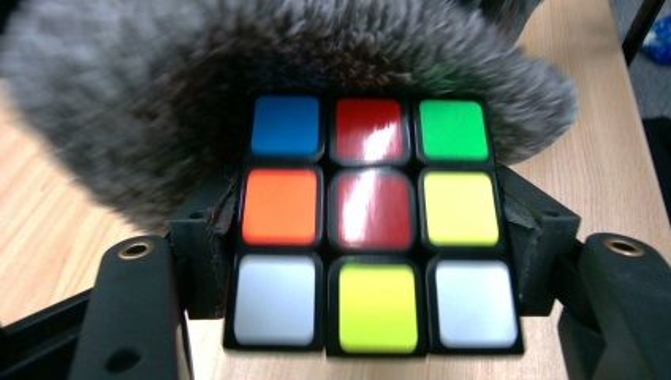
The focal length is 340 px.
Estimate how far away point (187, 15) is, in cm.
7.3
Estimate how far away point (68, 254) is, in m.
0.235
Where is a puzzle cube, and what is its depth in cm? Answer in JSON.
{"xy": [369, 220], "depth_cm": 8.0}
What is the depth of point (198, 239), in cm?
7.2
